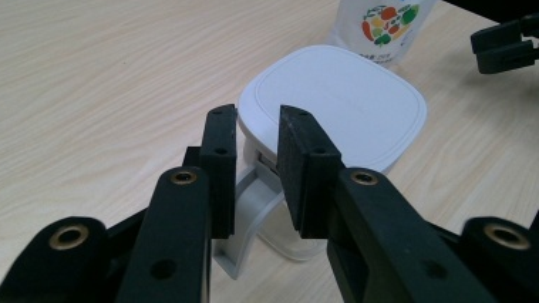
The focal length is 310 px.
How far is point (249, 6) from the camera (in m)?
0.428
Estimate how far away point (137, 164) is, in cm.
25.2
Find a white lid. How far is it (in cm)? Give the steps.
Pixel: (366, 105)
Edges: (240, 98), (426, 115)
Apparent size = √((426 − 240)² + (115 − 98)²) = 187 px
Physical size ≈ 8.0 cm
Distance = focal length × physical size ÷ apparent size = 310 × 8.0 ÷ 187 = 13.3 cm
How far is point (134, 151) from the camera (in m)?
0.260
